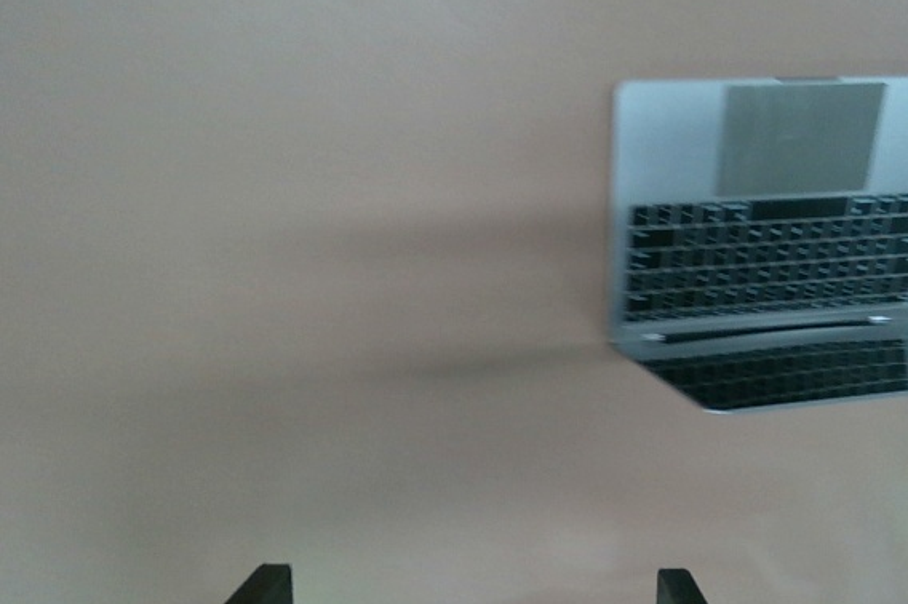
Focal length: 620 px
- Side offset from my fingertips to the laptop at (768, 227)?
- Right by 220 millimeters.
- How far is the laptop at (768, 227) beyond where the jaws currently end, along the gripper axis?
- 366 millimeters.
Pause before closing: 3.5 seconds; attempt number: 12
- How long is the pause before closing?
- 3.5 seconds
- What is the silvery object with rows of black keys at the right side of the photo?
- a laptop
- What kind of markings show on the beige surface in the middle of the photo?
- blurry dark streaks
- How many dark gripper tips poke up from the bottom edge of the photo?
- two
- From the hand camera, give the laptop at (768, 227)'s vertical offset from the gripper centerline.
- Up by 130 millimeters.
